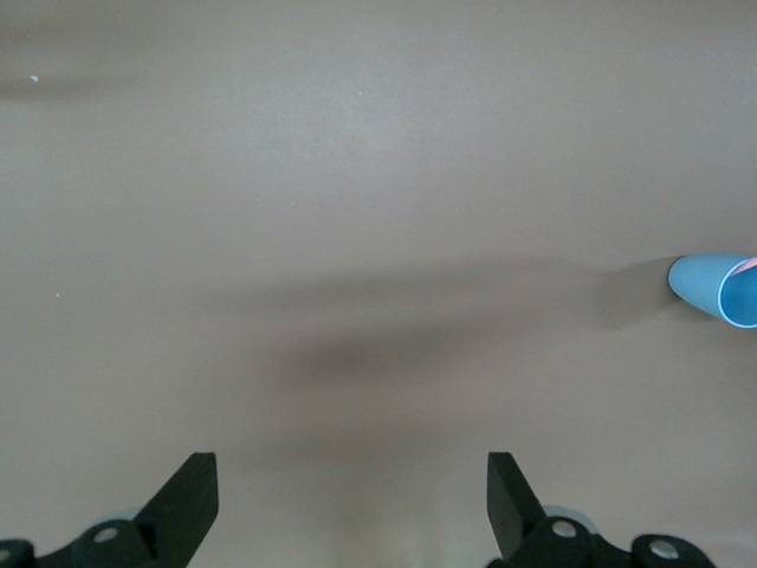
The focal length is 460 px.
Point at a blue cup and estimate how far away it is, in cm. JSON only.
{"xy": [713, 283], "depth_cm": 49.9}
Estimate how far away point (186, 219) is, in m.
0.54
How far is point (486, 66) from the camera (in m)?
0.51
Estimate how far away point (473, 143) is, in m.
0.53
